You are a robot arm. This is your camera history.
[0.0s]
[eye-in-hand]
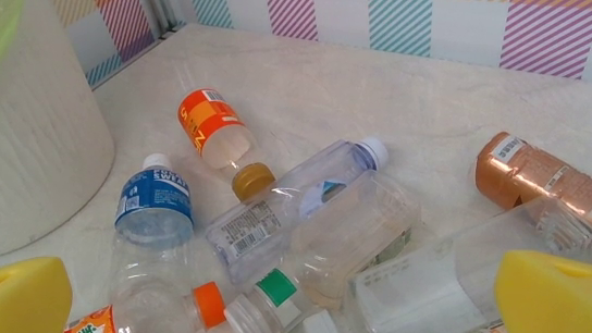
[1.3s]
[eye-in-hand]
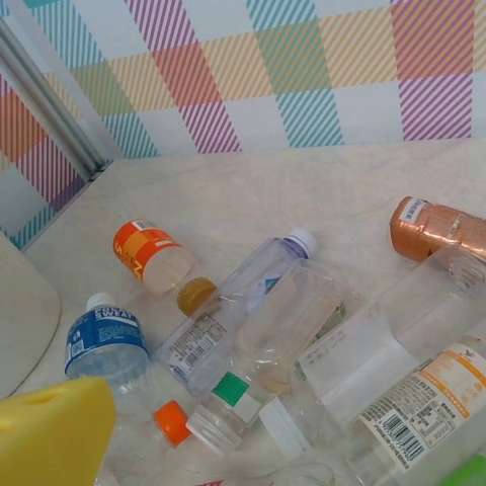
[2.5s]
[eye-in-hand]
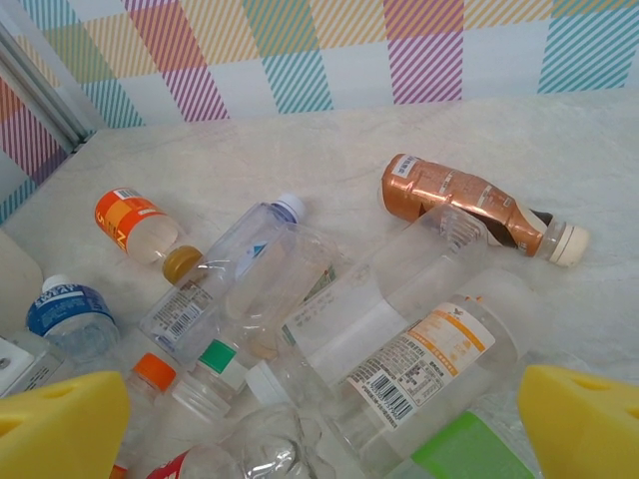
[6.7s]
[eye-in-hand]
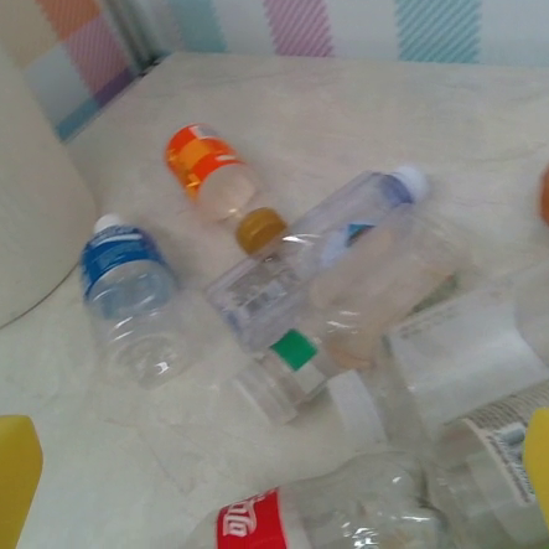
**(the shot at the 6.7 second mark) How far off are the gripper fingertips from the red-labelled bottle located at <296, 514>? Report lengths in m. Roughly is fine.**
0.15

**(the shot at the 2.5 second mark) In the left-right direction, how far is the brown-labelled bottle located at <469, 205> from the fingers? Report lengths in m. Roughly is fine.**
0.12 to the right

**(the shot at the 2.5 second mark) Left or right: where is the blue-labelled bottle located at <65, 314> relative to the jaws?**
left

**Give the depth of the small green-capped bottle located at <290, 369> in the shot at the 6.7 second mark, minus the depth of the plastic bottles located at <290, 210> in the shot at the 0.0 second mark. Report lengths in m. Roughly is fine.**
-0.07

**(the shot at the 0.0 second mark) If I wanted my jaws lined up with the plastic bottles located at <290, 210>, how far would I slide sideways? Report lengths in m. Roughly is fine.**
0.01 to the right

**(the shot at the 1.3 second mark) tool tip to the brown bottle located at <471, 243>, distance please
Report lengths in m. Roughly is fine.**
0.27

